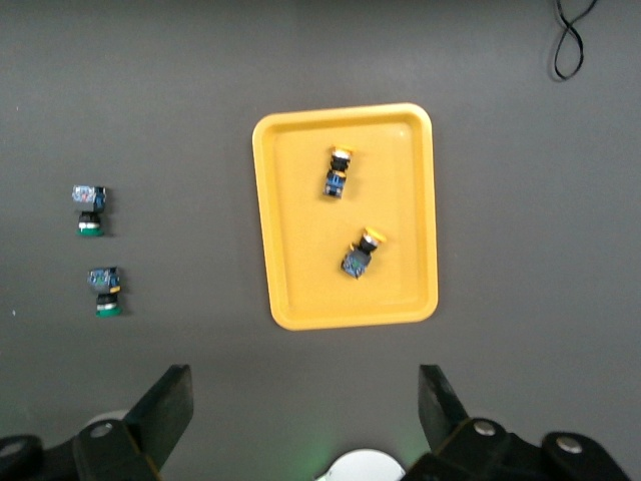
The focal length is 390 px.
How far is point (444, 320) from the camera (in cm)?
64.5
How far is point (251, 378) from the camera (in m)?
0.67
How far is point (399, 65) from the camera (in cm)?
58.0
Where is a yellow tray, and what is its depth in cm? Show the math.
Location: (310, 227)
Edges: (340, 108), (356, 325)
Size in the image = sqrt((356 - 340)^2 + (325 - 108)^2) = 218 px
Real size: about 33.4 cm
Distance from the camera = focal length * real size / size in the image = 390 * 33.4 / 218 = 59.8 cm
